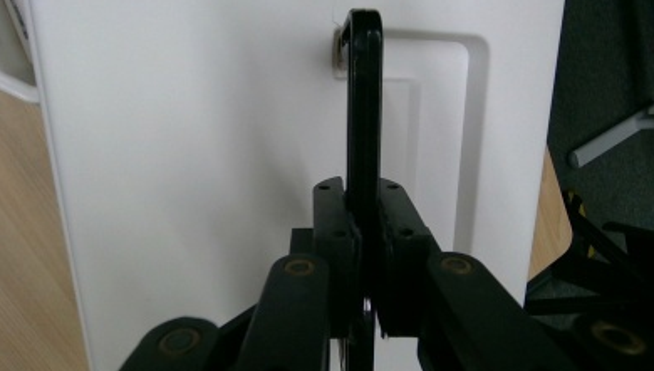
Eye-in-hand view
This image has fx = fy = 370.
The camera sees the point at (363, 34) at a depth of 7.6 cm.
The camera is separated from the point at (440, 294) by 6.5 cm.
Relative to the camera, the point at (347, 252) sits at a depth of 7.7 cm.
The camera is separated from the point at (302, 261) by 7.3 cm.
As the crow flies, the point at (440, 294) to the point at (347, 252) is 2.0 cm.
In this image, the depth of the point at (616, 44) is roughly 148.3 cm.
The segment joining the point at (614, 42) and the point at (302, 261) has a length of 193.0 cm.
The distance from the point at (616, 44) to the point at (609, 143) is 40.4 cm.
